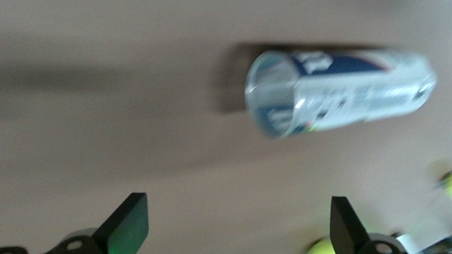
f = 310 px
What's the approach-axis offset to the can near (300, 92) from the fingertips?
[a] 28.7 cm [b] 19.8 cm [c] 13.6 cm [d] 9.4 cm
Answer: d
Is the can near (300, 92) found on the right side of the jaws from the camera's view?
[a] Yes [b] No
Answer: a
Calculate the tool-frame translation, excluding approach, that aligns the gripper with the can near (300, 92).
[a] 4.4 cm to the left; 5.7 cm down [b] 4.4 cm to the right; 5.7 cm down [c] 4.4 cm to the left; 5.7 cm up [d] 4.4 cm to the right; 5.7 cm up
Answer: d
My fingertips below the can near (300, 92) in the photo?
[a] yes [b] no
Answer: a
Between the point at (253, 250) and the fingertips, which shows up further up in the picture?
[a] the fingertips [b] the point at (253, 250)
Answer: a
